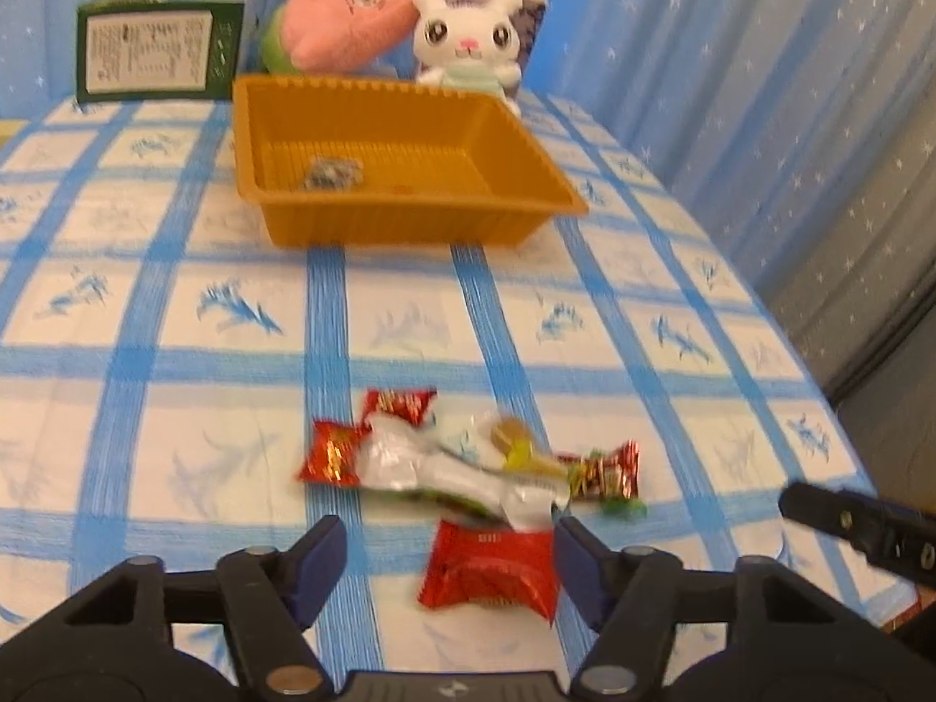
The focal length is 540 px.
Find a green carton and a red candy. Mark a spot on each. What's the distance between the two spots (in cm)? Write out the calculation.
Green carton: at (156, 37), depth: about 41.9 cm
Red candy: at (475, 565), depth: about 22.9 cm
Gap across the image: about 57.2 cm
Depth gap = 41.9 - 22.9 = 19.0 cm
Distance = sqrt(gap across the image^2 + depth gap^2) = sqrt(57.2^2 + 19.0^2) = 60.3 cm
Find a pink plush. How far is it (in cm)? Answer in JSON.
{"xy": [332, 27], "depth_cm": 51.4}
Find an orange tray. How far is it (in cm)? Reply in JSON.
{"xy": [452, 170], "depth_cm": 50.1}
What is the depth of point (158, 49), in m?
0.432
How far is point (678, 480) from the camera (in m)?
0.331
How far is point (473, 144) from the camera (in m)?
0.518
